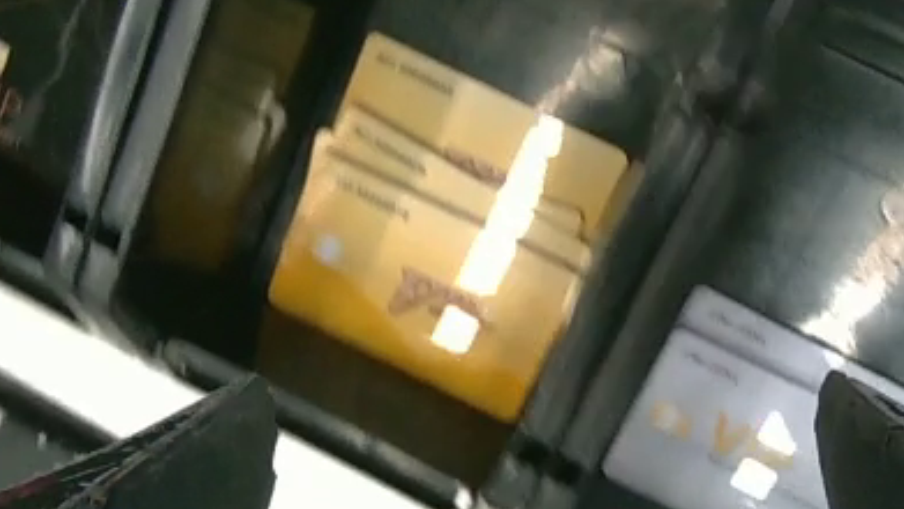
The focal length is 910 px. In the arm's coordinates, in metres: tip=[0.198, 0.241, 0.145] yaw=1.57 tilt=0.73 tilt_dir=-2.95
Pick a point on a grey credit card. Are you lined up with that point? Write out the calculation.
Grey credit card: pixel (717, 445)
Where the gripper would land if lowered straight down: (591, 326)
Offset right in the picture: about 0.030 m
Offset up in the picture: about -0.053 m
Picture right, in the arm's axes = (cos(yaw), sin(yaw)) = (cos(1.57), sin(1.57)) = (0.001, 1.000)
Picture up, in the arm's axes = (-sin(yaw), cos(yaw)) = (-1.000, 0.001)
Move = offset right * picture right + offset up * picture up = 0.030 * (0.001, 1.000) + (-0.053) * (-1.000, 0.001) = (0.053, 0.030) m
Goal = tip + move = (0.198, 0.241) + (0.053, 0.030) = (0.251, 0.271) m
Distance to move = sqrt(0.053^2 + 0.030^2) = 0.061 m
Lined up (within 0.02 m)? 0.061 >= 0.02, so no
